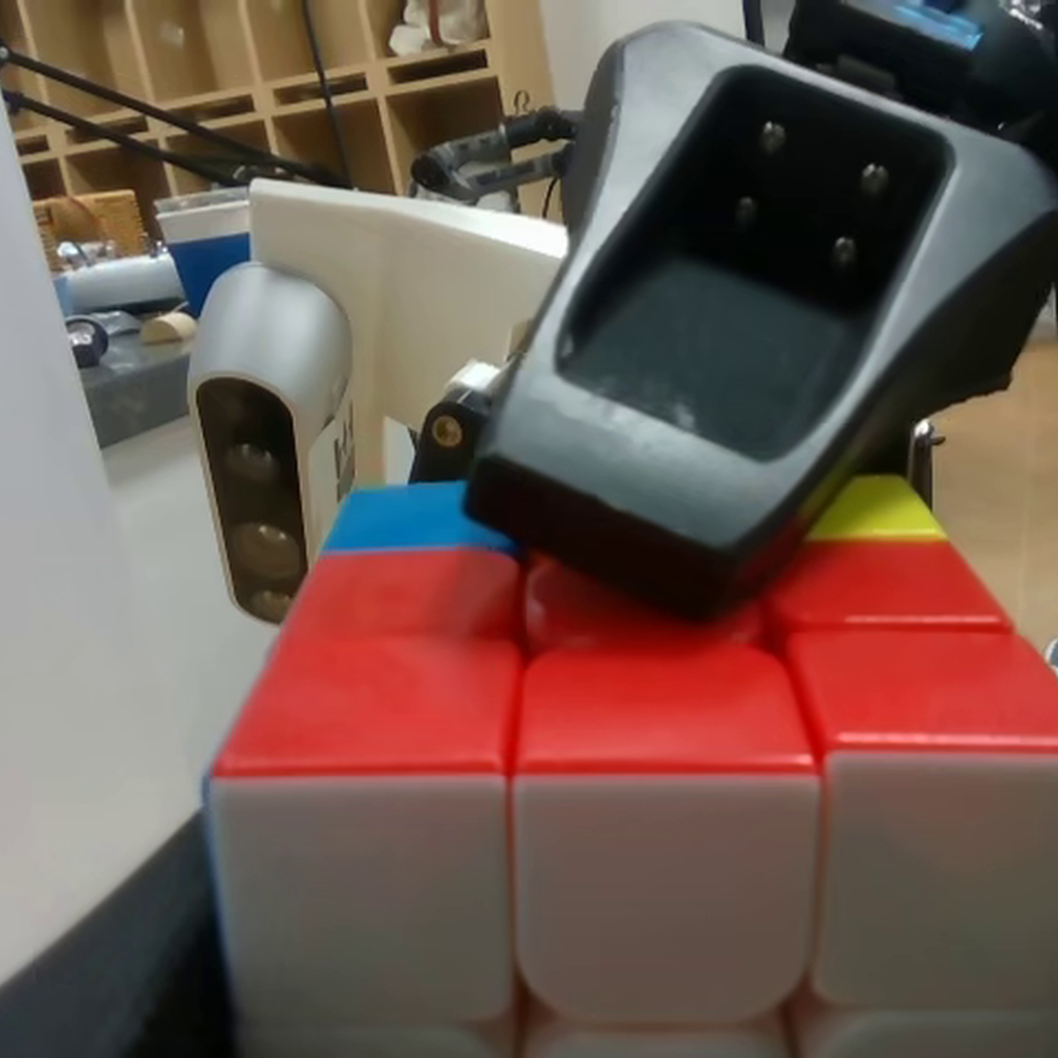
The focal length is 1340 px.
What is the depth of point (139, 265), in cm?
120.1
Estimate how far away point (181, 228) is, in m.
1.14
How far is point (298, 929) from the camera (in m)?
0.08
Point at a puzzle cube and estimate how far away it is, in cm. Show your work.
Location: (355, 794)
Edges: (209, 825), (504, 831)
Span in pixels = sqrt((504 - 209)**2 + (831 - 825)**2) = 295 px
Actual span ~ 1.7 cm
Distance = focal length * actual span / span in pixels = 1340 * 1.7 / 295 = 7.7 cm
